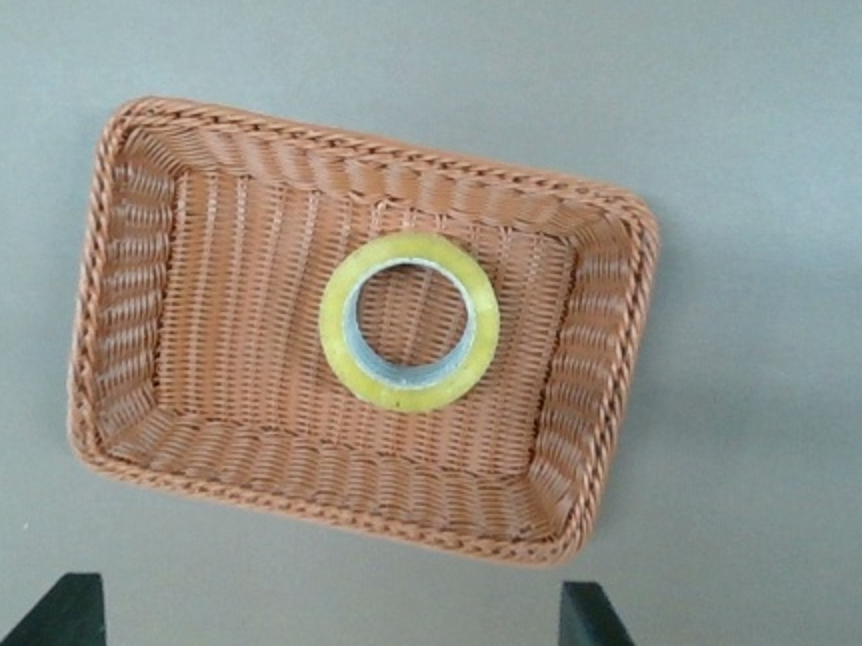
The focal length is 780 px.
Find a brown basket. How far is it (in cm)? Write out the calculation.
Pixel: (227, 211)
Endpoints: (83, 276), (627, 387)
Size in the image = √((627 − 83)² + (387 − 276)²) = 555 px
Physical size ≈ 34.5 cm
Distance from the camera = focal length × physical size / size in the image = 780 × 34.5 / 555 = 48.5 cm
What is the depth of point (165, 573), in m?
0.58
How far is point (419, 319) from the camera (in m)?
0.54
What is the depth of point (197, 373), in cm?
55.1
